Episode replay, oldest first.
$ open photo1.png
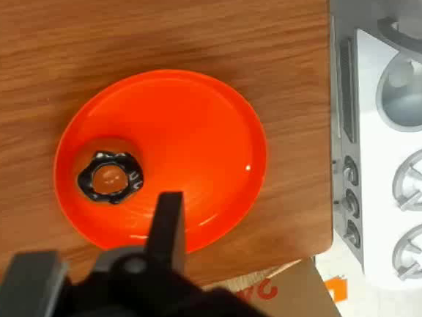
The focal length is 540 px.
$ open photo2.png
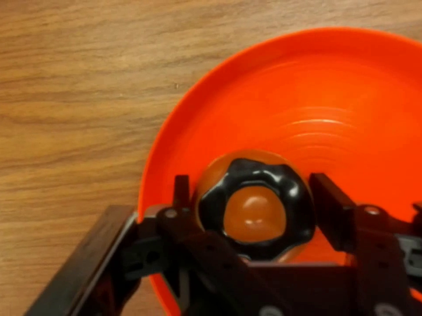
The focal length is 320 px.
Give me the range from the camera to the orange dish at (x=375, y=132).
176 millimeters

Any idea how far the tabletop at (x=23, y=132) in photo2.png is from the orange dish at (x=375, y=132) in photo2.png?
203 millimeters

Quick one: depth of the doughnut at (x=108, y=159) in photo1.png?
443 millimeters

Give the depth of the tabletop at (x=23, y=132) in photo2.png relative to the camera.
194 millimeters

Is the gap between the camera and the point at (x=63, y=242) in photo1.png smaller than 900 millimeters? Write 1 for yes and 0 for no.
1

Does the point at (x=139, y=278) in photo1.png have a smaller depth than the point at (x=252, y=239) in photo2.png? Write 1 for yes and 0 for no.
1

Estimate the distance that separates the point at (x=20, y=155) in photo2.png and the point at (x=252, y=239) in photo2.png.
150 millimeters

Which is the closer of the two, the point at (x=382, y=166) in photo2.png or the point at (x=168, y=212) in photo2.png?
the point at (x=168, y=212) in photo2.png

